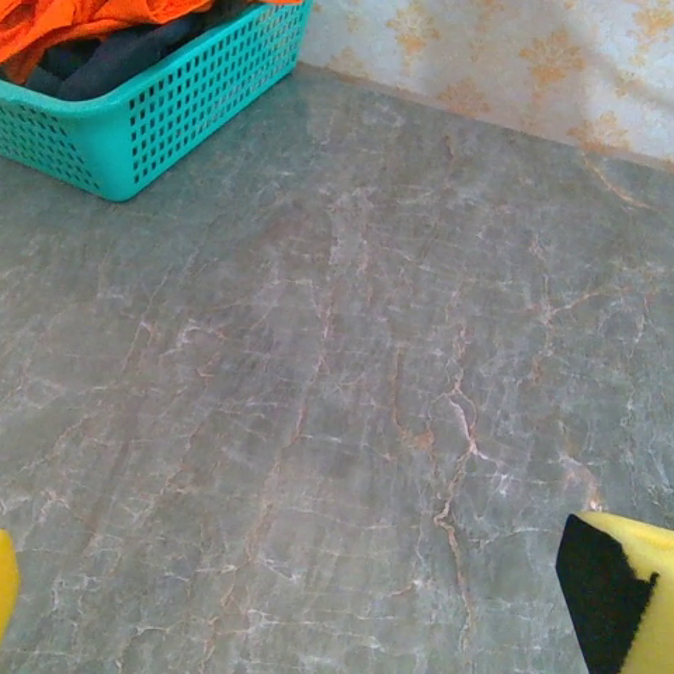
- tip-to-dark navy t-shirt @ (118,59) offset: Left by 117mm / up by 80mm / forward by 353mm.
